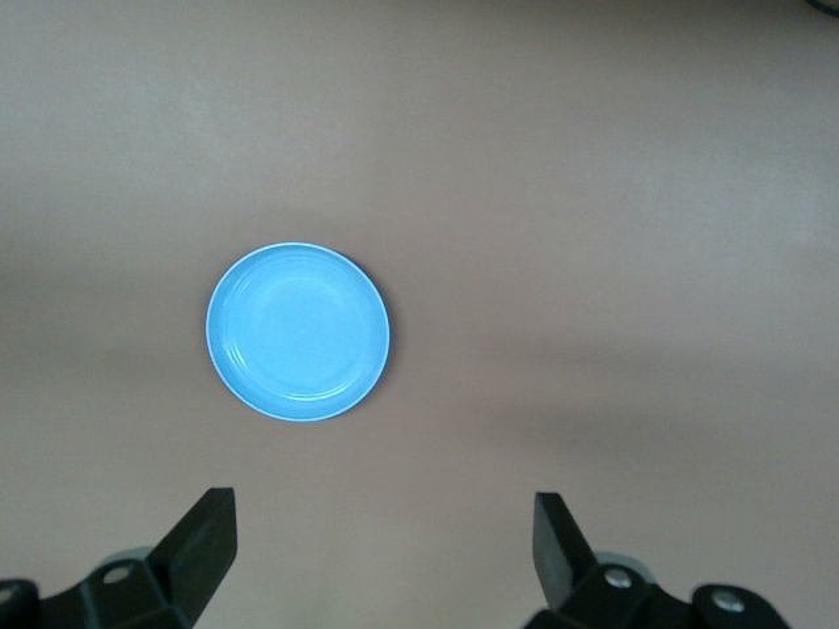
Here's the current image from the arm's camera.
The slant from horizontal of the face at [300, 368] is 1°.
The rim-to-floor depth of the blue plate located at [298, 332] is 0.5 in.
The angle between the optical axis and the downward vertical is 10°.
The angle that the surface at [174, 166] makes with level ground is 0°.
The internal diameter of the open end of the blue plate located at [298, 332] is 7.3 in.
